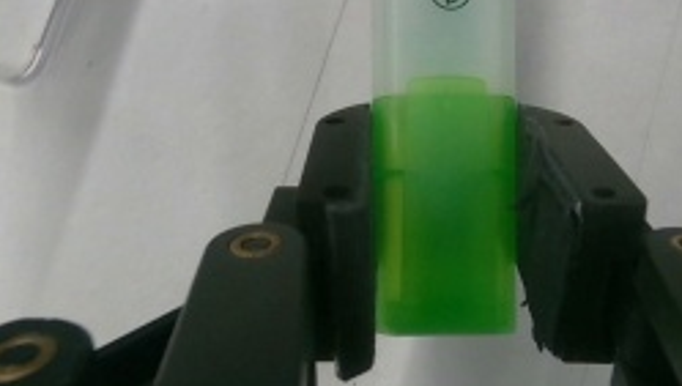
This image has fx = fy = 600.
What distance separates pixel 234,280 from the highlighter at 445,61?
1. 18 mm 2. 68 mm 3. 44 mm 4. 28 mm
3
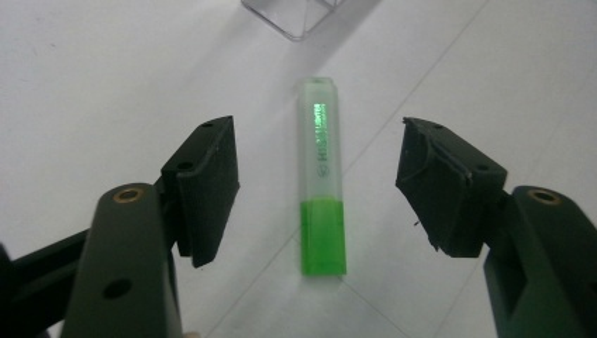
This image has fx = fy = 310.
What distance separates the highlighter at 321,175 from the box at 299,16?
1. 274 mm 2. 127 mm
2
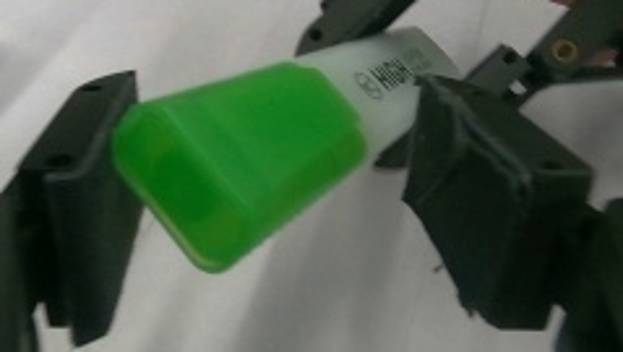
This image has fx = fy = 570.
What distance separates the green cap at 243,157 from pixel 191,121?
11 mm.
